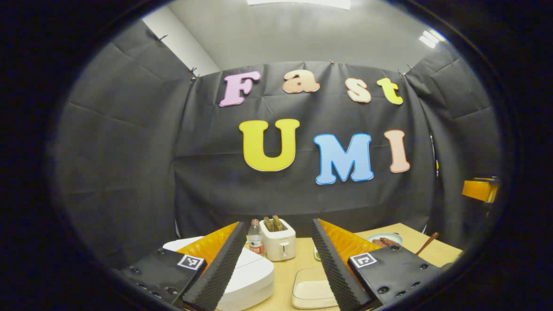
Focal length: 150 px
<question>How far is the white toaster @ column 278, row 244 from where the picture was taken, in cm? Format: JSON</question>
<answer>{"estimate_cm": 52}</answer>
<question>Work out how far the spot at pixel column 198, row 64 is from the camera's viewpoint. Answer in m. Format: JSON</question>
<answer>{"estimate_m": 1.75}</answer>
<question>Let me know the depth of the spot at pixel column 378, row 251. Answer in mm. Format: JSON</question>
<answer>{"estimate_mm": 61}</answer>
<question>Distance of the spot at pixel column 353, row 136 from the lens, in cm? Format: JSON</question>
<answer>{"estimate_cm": 78}</answer>
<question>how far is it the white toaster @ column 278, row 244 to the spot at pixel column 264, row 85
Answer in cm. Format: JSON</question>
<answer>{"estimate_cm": 108}</answer>
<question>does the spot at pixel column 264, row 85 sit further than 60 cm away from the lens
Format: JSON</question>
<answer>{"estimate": true}</answer>
